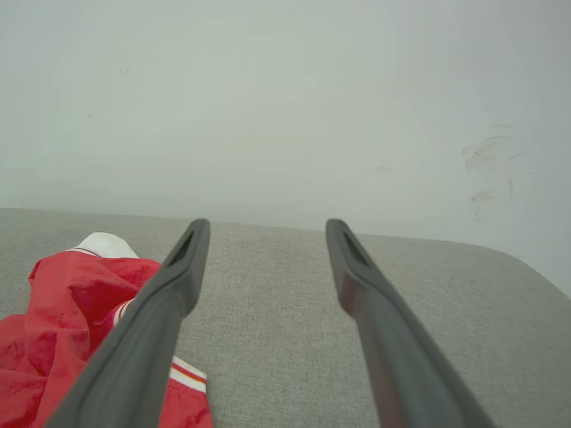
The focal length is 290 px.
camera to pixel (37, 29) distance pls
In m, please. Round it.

The distance between the lens and pixel (37, 29) is 0.54 m.

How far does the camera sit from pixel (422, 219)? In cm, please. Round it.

The distance between the lens and pixel (422, 219) is 65 cm.

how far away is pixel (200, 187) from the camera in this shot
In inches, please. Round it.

In this image, the depth of pixel (200, 187) is roughly 26 in.

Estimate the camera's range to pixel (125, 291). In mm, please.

From where the picture was taken, pixel (125, 291) is about 262 mm away.

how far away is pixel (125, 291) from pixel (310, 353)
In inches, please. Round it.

As the crow flies, pixel (310, 353) to pixel (125, 291) is 7 in.

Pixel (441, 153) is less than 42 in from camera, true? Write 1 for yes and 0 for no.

1

